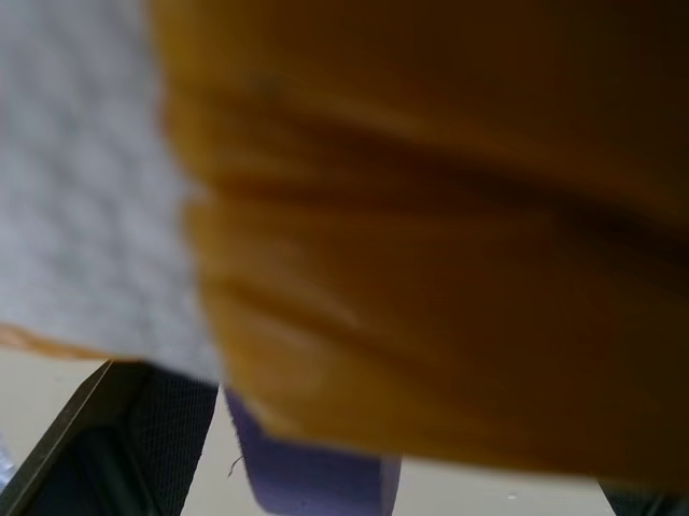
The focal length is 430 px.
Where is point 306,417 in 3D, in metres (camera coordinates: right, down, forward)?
(-0.005, 0.021, 0.055)

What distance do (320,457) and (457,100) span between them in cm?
6.1

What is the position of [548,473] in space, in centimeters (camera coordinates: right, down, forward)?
(2.5, 2.6, 5.1)

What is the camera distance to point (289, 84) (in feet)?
0.144

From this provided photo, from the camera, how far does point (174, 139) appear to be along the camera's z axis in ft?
0.159

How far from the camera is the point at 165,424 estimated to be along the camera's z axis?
0.221ft

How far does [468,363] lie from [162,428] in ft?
0.161

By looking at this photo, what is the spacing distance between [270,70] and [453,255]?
0.028 m

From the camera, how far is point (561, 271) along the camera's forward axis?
47 mm

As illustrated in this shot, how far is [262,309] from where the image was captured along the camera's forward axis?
5.2cm

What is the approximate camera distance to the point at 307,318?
51mm

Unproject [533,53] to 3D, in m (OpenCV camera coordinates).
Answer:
(0.019, -0.021, 0.042)

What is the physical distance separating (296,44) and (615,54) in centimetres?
3.1

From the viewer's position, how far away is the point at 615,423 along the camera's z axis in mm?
47

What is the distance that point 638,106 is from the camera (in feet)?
0.137

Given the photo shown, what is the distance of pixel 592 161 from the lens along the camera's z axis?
44 millimetres
